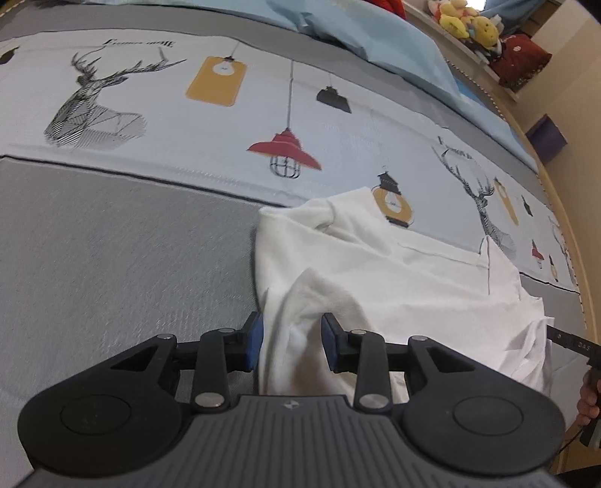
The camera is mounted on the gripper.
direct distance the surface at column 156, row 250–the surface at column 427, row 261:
27 cm.
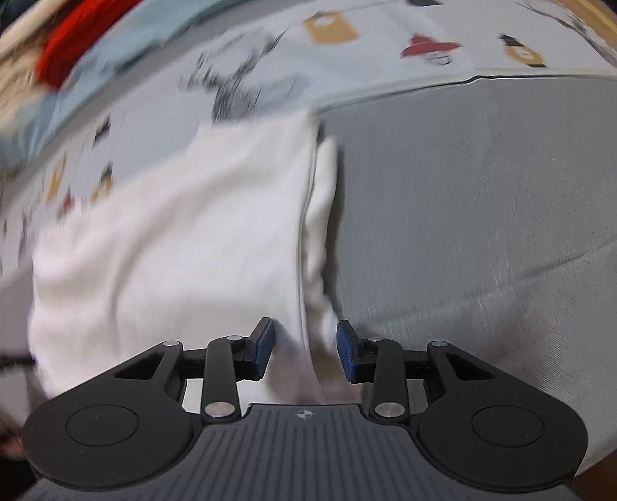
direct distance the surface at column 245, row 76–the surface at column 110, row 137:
28 cm.
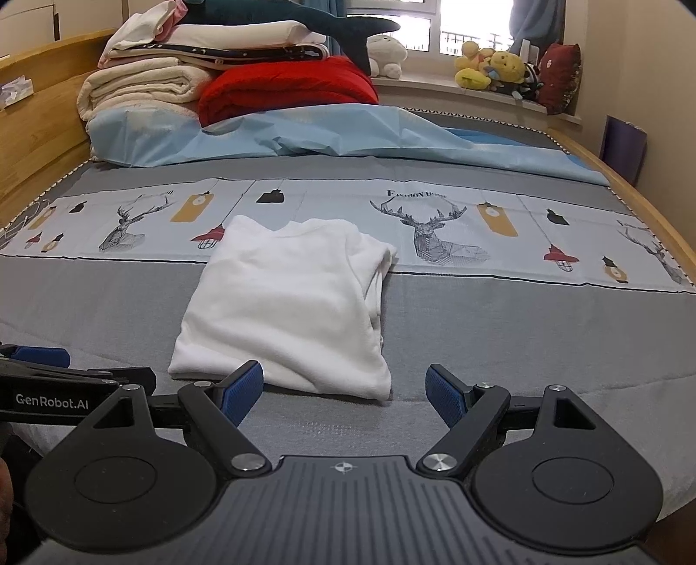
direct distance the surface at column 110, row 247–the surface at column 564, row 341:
80 cm.
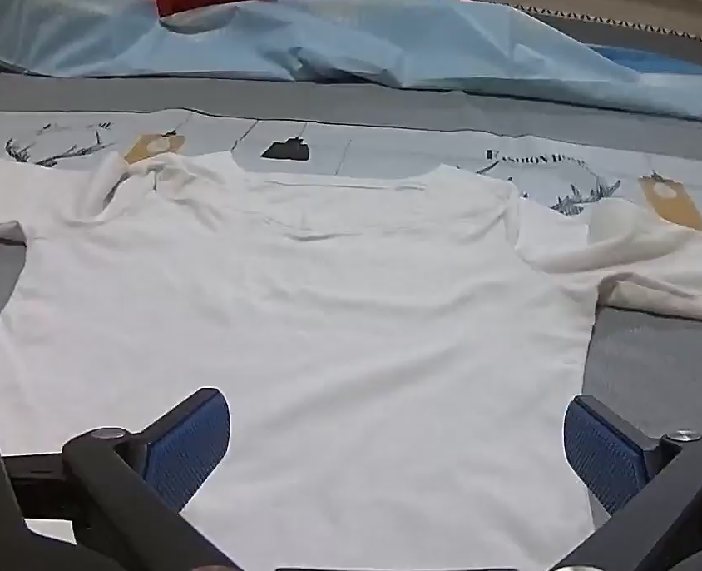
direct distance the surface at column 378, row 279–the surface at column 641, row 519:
45 cm.
